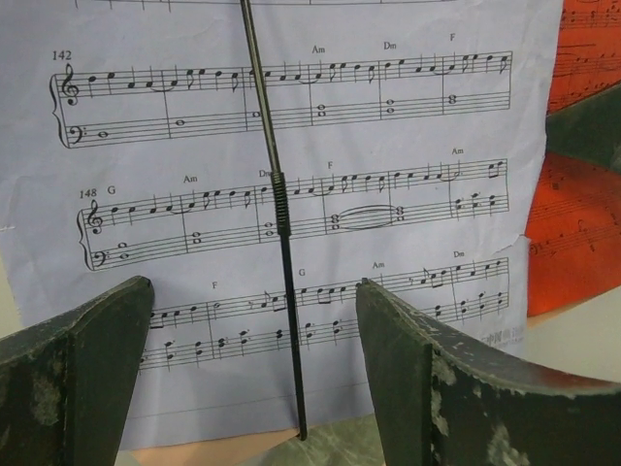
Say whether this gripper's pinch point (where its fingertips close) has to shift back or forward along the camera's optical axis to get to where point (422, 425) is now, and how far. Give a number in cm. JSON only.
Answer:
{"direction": "back", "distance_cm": 6.1}

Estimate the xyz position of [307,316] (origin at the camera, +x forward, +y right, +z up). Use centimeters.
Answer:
(16.4, -0.2, -3.2)

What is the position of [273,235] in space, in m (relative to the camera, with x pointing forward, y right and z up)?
(0.158, -0.014, -0.001)

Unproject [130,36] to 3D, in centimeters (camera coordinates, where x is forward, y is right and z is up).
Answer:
(13.3, -6.0, 6.5)

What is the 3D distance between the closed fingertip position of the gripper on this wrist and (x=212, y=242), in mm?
22

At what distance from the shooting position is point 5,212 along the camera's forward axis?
12.7 centimetres

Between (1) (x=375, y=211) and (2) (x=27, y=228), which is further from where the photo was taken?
(1) (x=375, y=211)

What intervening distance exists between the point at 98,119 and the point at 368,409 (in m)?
0.154

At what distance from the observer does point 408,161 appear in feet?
0.556

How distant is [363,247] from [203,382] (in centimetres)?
8.0

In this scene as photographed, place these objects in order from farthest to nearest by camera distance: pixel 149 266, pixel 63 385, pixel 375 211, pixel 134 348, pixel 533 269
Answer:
pixel 533 269 > pixel 375 211 > pixel 149 266 > pixel 134 348 > pixel 63 385

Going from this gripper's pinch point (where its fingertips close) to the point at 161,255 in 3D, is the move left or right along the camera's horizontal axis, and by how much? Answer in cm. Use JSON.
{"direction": "left", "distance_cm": 3.3}

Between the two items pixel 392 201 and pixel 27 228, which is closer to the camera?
pixel 27 228

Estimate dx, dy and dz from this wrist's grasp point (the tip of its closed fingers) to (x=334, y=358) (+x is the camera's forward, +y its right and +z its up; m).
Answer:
(0.020, 0.030, -0.032)

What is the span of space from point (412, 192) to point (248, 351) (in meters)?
0.090

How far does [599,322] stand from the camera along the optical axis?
41.5 cm

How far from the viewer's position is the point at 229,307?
0.512ft

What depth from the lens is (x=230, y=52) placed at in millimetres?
144

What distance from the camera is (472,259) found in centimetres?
17.9

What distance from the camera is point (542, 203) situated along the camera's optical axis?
0.707 feet

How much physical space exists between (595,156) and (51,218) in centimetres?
23.4

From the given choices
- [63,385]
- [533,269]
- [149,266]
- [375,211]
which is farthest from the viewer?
[533,269]

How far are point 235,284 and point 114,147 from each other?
65 millimetres

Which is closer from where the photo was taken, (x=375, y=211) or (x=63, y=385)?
(x=63, y=385)

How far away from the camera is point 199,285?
5.97 inches

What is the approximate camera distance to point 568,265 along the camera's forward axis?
0.226 meters

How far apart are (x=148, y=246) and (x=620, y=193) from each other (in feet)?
0.783
